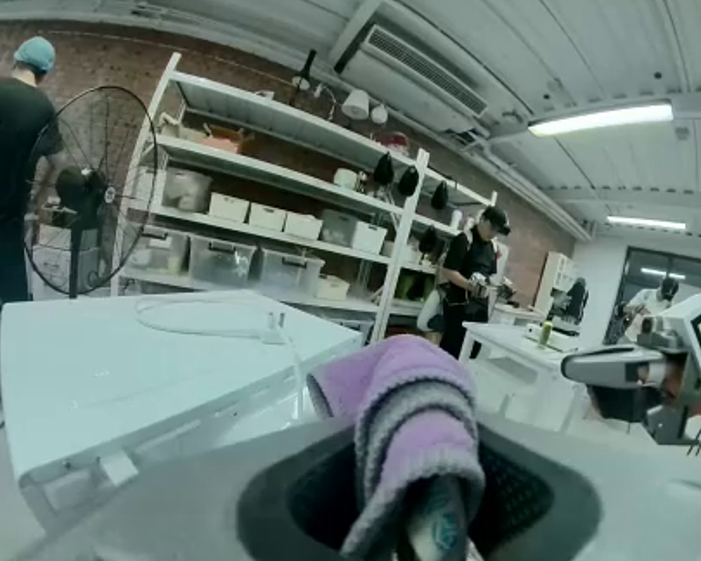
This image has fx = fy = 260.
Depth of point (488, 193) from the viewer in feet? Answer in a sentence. The z-distance from the camera to point (488, 193) is 10.1 feet.
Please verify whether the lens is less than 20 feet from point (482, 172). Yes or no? Yes.
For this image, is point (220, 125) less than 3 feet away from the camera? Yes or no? No.
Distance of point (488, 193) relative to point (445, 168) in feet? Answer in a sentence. As the crow flies, point (445, 168) to point (488, 193) is 2.7 feet.
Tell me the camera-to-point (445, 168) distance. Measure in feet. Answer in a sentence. The depth of point (445, 168) is 9.1 feet.
